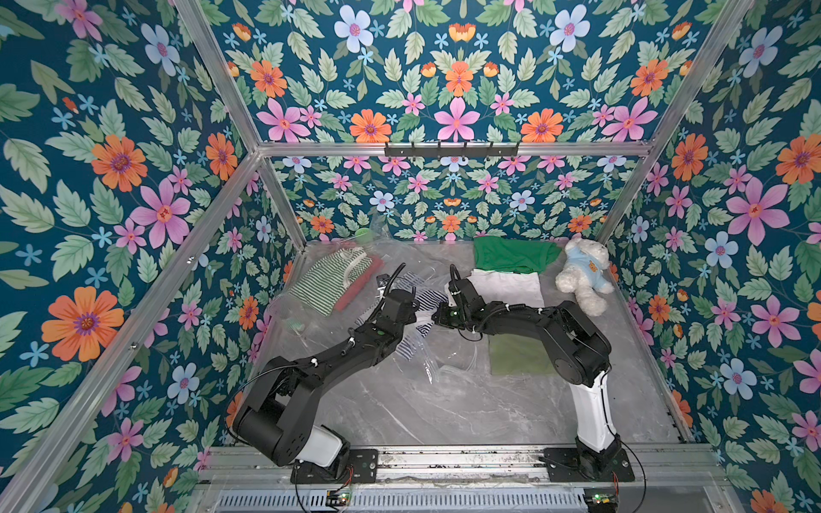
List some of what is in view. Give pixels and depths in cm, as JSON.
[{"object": "red garment", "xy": [363, 277], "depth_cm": 106.2}, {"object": "green white striped garment", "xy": [320, 287], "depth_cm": 103.9}]
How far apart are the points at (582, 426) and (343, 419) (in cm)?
57.9
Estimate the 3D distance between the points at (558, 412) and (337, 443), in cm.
56.5
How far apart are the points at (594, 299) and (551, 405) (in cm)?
35.2
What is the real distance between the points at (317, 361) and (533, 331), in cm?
37.6
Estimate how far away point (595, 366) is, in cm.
54.9
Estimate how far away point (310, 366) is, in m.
0.490
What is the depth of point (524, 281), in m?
1.090
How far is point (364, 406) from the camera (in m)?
0.849
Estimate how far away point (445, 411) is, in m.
0.839
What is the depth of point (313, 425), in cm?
47.0
